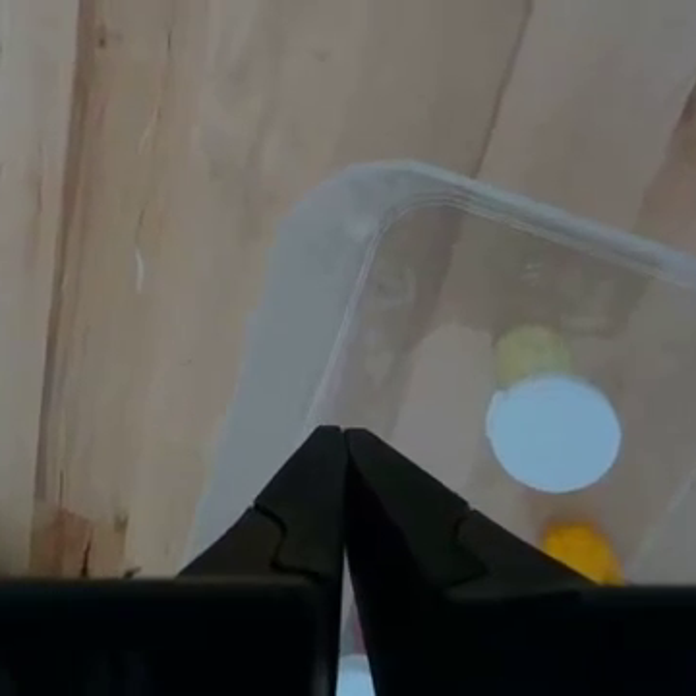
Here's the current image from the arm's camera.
width of the white round cap near (551,422) in scene: 1 inch.
estimated depth of the white round cap near (551,422): 5 inches.
